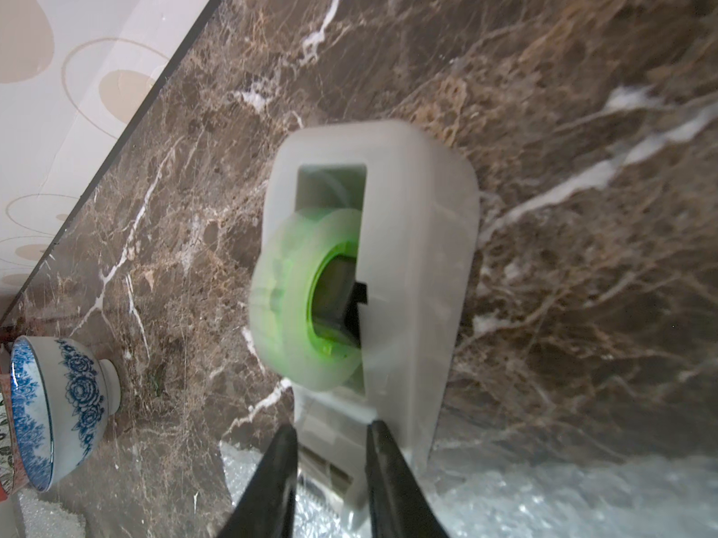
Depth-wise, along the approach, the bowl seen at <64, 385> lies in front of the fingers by 10.0 centimetres.
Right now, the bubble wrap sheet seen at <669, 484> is 9.0 centimetres from the gripper tips.
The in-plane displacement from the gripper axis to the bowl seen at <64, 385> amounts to 20.1 centimetres to the left and 8.6 centimetres down.
